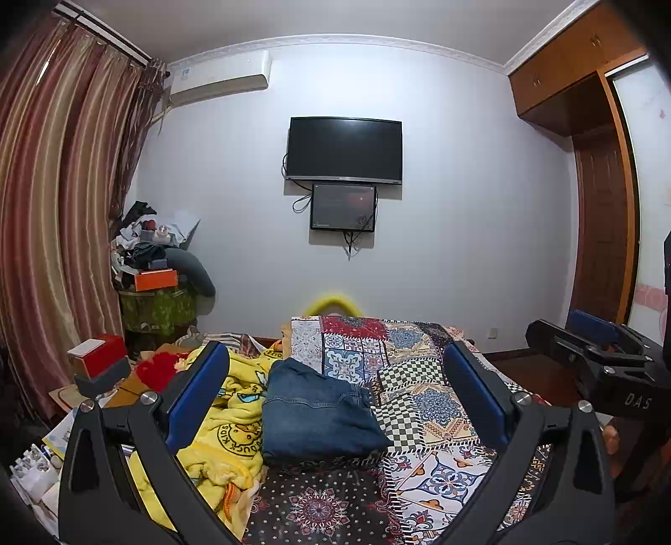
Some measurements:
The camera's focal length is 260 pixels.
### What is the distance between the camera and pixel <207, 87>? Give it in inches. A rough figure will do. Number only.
54

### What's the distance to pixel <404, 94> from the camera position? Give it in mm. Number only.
1457

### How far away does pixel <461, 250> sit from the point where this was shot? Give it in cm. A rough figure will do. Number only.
163

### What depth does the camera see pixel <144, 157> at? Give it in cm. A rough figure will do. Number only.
154

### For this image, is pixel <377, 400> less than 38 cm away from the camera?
No

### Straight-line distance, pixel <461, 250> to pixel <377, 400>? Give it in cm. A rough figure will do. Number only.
135

